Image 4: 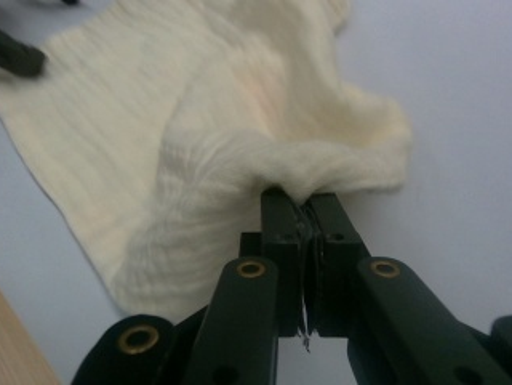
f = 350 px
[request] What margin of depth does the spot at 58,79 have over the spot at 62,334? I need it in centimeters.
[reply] roughly 8.0 cm
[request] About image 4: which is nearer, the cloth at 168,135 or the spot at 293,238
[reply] the spot at 293,238
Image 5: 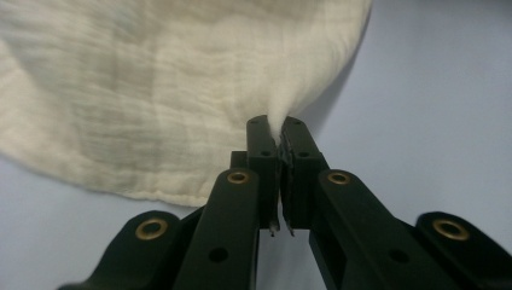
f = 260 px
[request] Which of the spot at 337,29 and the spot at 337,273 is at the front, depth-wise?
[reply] the spot at 337,273
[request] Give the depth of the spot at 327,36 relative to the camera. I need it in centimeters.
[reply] roughly 16.8 cm
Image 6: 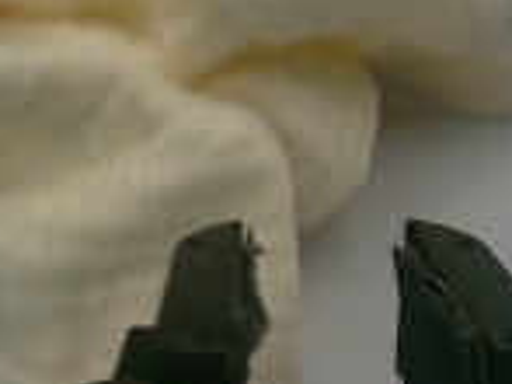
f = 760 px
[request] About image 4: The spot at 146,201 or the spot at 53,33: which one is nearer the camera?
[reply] the spot at 146,201
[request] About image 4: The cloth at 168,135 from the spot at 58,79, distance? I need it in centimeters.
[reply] roughly 10.4 cm
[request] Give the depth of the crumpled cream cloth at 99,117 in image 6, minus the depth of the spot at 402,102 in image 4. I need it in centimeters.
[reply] -5.5 cm
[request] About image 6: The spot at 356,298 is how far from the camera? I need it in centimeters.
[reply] roughly 17.1 cm
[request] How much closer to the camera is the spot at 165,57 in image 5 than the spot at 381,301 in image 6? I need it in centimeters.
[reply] 2.3 cm
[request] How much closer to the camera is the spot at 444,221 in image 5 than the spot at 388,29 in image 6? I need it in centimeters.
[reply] 10.0 cm
